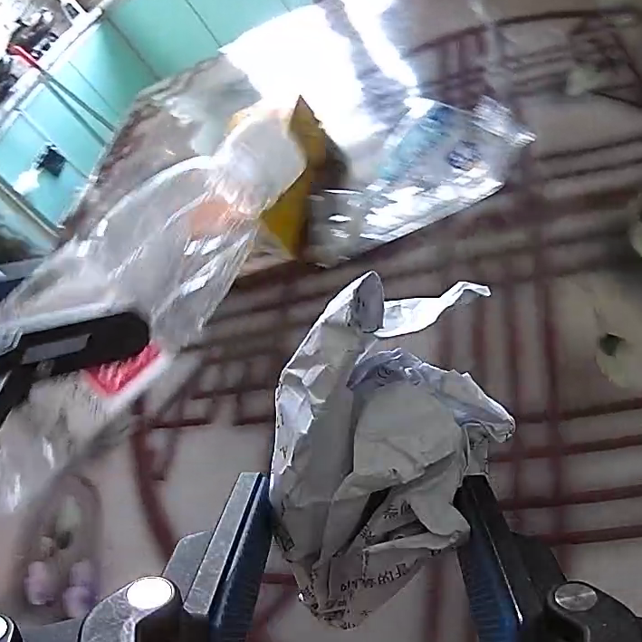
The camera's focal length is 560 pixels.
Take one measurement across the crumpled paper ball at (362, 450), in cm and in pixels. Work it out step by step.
Real span ~ 4.4 cm
Opposite edges: (274, 445), (485, 458)
Apparent span = sqrt((485 - 274)**2 + (458 - 445)**2) = 211 px
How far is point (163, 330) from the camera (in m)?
0.17
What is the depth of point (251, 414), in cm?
26.2
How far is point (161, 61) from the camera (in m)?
2.51
